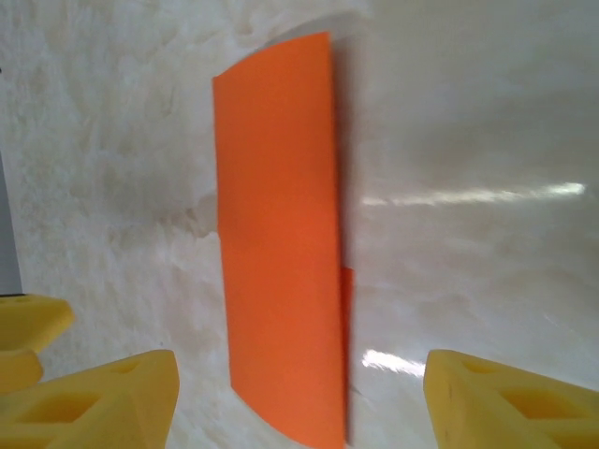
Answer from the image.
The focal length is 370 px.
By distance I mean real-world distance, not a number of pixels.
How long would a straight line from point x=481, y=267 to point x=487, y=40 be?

about 0.075 meters

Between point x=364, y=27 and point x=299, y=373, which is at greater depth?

point x=299, y=373

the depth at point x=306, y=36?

about 0.157 meters

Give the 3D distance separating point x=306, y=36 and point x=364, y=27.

about 0.026 meters

